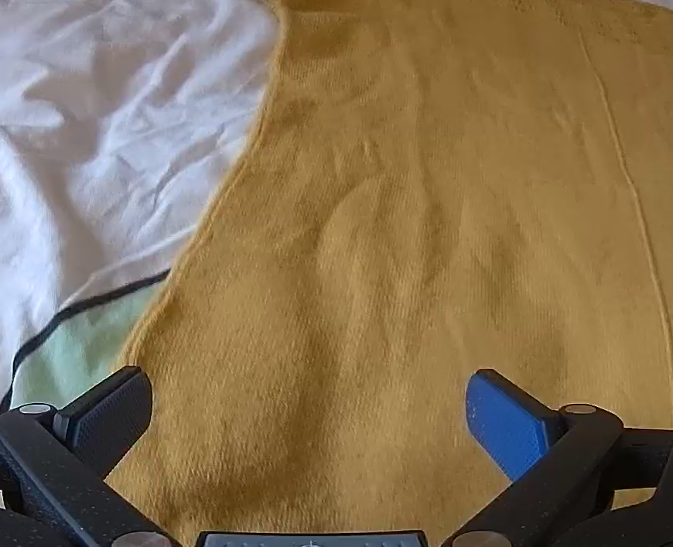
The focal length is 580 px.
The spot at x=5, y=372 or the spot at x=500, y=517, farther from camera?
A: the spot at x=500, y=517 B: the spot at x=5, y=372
B
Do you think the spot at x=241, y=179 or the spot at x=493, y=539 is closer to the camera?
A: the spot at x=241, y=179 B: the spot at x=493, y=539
B
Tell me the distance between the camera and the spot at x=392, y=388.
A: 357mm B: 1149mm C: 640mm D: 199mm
D
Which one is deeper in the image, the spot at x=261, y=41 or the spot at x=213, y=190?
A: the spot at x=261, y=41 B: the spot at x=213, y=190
A
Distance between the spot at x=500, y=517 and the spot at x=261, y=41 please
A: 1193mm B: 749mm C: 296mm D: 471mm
C
